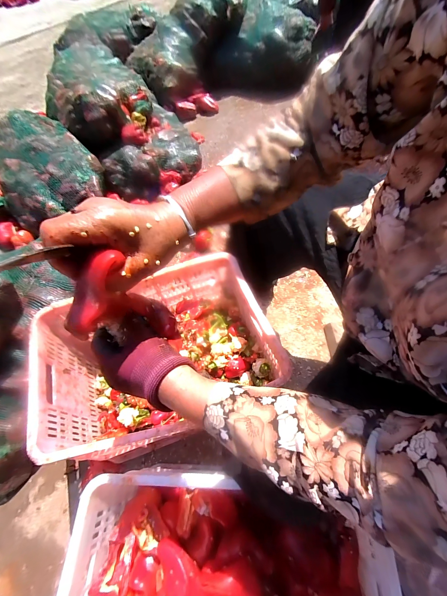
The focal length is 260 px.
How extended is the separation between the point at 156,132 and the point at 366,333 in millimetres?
1242

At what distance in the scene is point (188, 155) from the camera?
1.174 meters

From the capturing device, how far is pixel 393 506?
0.171 meters

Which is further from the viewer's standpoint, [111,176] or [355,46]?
[111,176]

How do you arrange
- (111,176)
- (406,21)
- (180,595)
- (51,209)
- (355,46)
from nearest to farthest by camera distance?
(406,21) → (355,46) → (180,595) → (51,209) → (111,176)

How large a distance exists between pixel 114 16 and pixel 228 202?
74.86 inches

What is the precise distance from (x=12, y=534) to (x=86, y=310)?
2.774 feet

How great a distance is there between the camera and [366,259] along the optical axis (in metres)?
0.318

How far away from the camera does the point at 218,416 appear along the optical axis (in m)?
0.241

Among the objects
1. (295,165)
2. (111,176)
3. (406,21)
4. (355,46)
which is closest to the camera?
(406,21)

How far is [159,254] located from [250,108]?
5.071 feet

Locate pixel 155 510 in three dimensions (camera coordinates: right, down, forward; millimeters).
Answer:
(-140, 443, 501)

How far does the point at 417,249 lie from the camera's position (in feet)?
0.731

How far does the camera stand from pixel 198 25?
128.7 cm

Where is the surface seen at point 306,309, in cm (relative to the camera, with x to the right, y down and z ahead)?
(29.8, 4.6, 89.3)

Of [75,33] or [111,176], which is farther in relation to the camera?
[75,33]

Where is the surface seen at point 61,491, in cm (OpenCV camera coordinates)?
(-44.4, 53.6, 67.7)

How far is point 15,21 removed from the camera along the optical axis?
1.765 metres

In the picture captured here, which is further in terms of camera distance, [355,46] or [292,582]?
[292,582]

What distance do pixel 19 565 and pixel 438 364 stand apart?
100.8 cm

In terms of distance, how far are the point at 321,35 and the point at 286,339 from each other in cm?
152.4

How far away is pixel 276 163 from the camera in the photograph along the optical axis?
0.294 m

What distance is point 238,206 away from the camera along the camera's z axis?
300 mm
